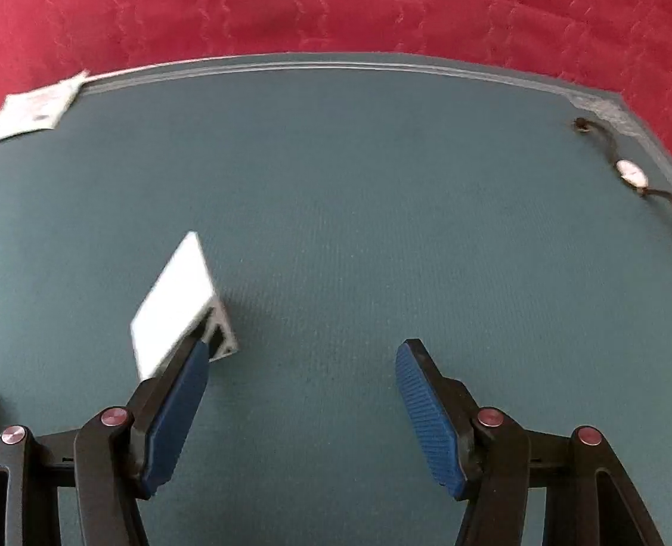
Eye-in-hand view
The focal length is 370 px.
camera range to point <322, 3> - 0.29 m
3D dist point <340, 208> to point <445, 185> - 0.06 m
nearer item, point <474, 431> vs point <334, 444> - point <474, 431>
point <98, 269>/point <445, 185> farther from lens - point <445, 185>
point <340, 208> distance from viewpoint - 0.19 m
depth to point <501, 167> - 0.21 m
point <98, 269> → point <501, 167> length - 0.24 m
